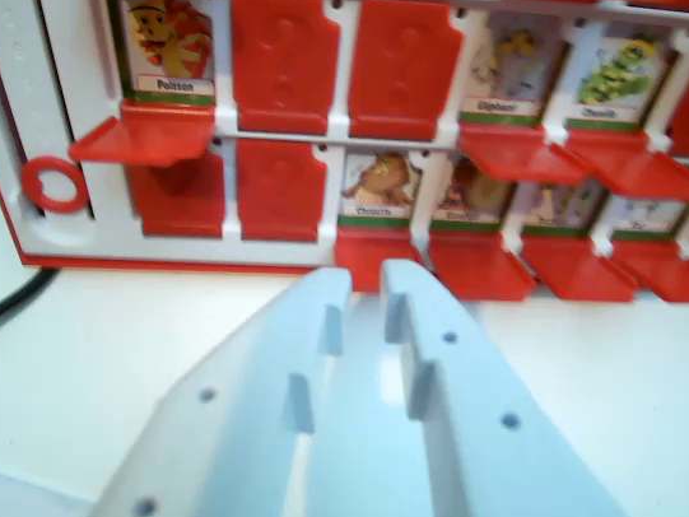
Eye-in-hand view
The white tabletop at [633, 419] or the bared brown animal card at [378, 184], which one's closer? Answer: the bared brown animal card
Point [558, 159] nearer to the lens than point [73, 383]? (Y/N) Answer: Y
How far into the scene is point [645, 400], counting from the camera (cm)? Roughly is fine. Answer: roughly 17 centimetres
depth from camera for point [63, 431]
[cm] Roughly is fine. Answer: roughly 15 centimetres
